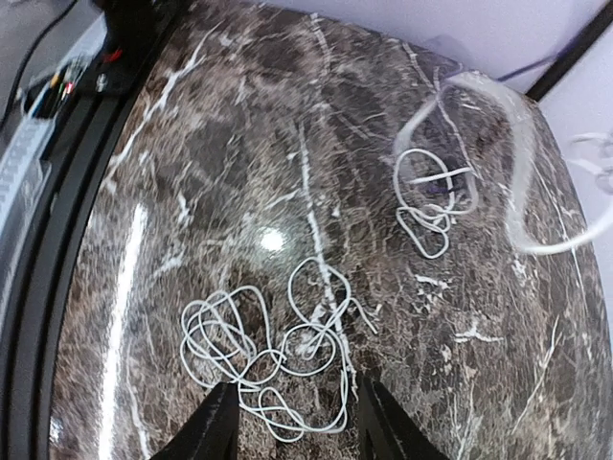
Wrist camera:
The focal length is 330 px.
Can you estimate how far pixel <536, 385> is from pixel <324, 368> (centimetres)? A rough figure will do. 26 cm
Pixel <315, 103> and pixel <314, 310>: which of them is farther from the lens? Pixel <315, 103>
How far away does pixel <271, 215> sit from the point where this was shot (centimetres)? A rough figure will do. 28 cm
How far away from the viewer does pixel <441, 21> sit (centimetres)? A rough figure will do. 48 cm
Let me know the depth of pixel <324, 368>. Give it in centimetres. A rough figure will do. 24 cm
